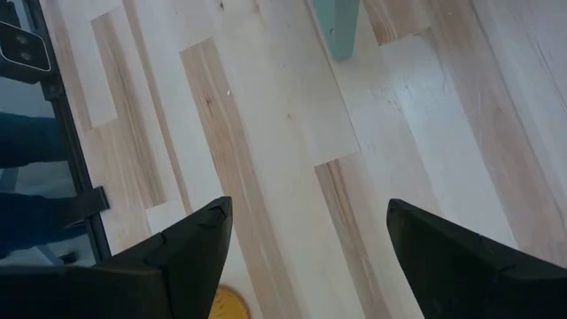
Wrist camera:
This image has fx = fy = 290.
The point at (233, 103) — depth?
Somewhere near 10.7 inches.
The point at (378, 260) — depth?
Somewhere near 9.6 inches.
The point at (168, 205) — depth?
Somewhere near 11.2 inches.
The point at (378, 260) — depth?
Somewhere near 9.6 inches.
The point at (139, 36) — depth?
Somewhere near 11.5 inches.
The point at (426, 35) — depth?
Somewhere near 9.3 inches.
